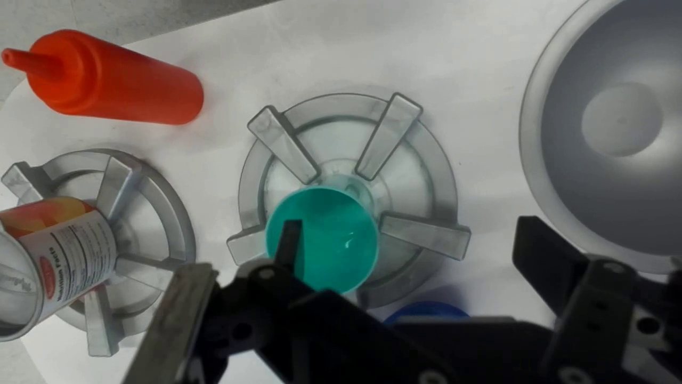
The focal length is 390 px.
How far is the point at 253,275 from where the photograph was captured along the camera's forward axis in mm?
113

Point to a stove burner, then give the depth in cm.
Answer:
(421,235), 21.9 cm

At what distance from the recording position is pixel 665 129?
235mm

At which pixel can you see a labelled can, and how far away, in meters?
(70, 256), 0.212 meters

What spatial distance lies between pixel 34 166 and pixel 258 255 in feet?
0.531

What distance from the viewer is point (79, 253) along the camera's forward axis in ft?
0.713

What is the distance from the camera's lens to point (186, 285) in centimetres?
10.6

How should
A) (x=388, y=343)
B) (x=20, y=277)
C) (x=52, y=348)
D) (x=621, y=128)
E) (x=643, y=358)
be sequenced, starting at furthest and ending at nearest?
(x=52, y=348)
(x=621, y=128)
(x=20, y=277)
(x=643, y=358)
(x=388, y=343)

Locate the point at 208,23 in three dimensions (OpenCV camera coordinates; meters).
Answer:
(-0.081, -0.103, 0.238)

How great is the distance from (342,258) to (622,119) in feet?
0.629

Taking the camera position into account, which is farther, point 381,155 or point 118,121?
point 118,121

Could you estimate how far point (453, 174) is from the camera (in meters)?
0.233

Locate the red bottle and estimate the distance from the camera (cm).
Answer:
(128, 82), 17.8 cm

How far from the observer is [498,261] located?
23.8 cm

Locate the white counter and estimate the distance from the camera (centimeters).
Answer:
(487,160), 22.9 centimeters

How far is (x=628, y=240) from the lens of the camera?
8.76 inches

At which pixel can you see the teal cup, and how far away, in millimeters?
(341,235), 214 millimeters

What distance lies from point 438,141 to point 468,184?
3.2 centimetres

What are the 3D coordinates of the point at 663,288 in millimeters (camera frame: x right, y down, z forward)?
(93, 28, 113)

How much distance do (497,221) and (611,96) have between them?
10.4 cm

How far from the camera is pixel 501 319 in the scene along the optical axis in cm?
9.9

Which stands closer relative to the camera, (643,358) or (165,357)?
(165,357)
